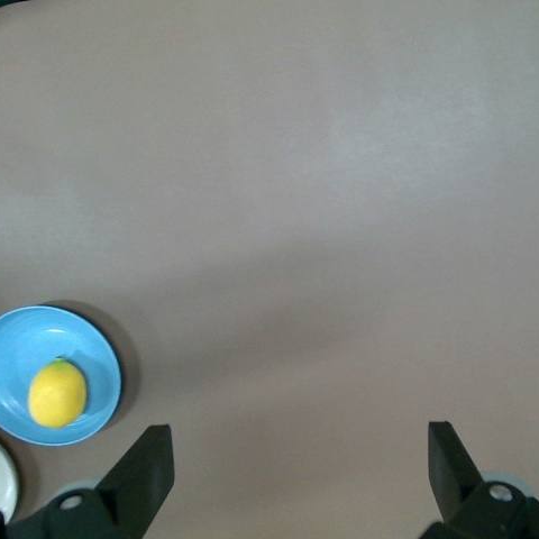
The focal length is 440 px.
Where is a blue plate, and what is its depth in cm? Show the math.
Position in the image: (12, 348)
Endpoints: (46, 305), (46, 445)
Span in the image = 445 - 305 = 140 px
Actual span ≈ 19.7 cm
Distance = focal length * actual span / span in the image = 440 * 19.7 / 140 = 61.9 cm
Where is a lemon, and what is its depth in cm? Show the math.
Position in the image: (58, 393)
Endpoints: (37, 375), (78, 416)
Span in the image = sqrt((78 - 37)^2 + (416 - 375)^2) = 58 px
Actual span ≈ 7.5 cm
Distance = focal length * actual span / span in the image = 440 * 7.5 / 58 = 56.9 cm
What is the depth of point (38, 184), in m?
0.563
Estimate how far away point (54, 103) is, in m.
0.546
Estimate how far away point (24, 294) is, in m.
0.587
